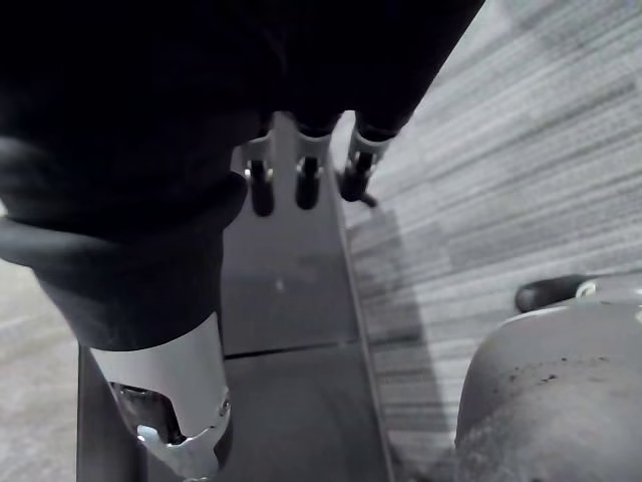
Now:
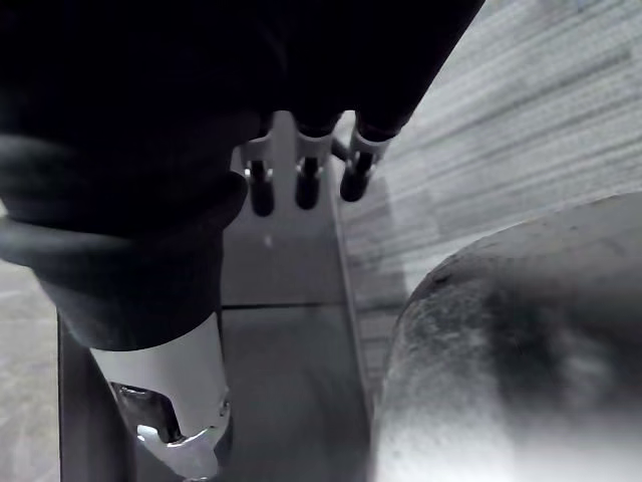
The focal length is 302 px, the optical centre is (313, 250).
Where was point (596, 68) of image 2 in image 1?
[600, 100]
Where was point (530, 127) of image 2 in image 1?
[537, 158]
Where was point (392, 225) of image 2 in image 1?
[404, 257]
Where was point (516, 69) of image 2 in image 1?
[519, 104]
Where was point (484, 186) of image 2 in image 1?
[494, 217]
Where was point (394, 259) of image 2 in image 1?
[407, 290]
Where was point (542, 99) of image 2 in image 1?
[547, 132]
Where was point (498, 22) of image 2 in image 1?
[498, 60]
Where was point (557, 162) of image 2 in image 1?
[567, 193]
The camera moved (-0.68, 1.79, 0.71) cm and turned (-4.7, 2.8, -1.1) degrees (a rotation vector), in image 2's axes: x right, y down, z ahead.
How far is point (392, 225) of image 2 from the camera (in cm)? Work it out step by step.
Same point in image 1: (404, 257)
Lens distortion: small
With the camera's turn undone = (404, 257) rotated by (4.7, -2.8, 1.1) degrees = (388, 234)
Disparity in y = 234 - 225 = 9 px, too small to triangulate
Depth by eye ≈ 68.2 cm
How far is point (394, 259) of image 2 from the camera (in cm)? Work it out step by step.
Same point in image 1: (407, 290)
Lens distortion: small
With the camera's turn undone = (407, 290) rotated by (4.7, -2.8, 1.1) degrees = (390, 266)
Disparity in y = 266 - 259 = 7 px, too small to triangulate
Depth by eye ≈ 67.3 cm
